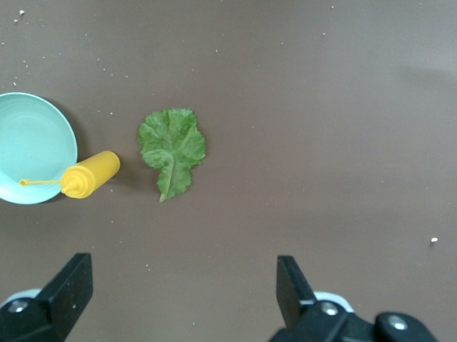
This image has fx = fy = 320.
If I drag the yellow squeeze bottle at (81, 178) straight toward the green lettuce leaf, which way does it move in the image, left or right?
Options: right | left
right

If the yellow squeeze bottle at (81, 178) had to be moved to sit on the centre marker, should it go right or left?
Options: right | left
right

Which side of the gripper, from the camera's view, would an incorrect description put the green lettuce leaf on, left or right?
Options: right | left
right

